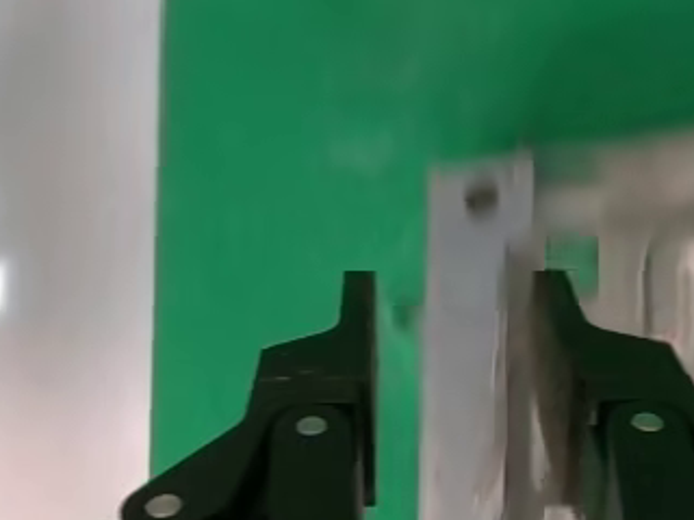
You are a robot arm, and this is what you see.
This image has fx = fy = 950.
Guess how far pixel (363, 174) is from the lens.
24.9 centimeters
What distance is pixel (296, 204) from the camera at?
25.8 centimeters
Let me know the depth of pixel (194, 388).
26.2 centimeters
Report the depth value at pixel (434, 152).
23.8 centimeters
camera to pixel (211, 269) distance pls
26.9 centimeters
From pixel (109, 440), how far is pixel (363, 174)?
17.8 centimeters
Distance of pixel (40, 183) from the lens?
44.3 centimeters
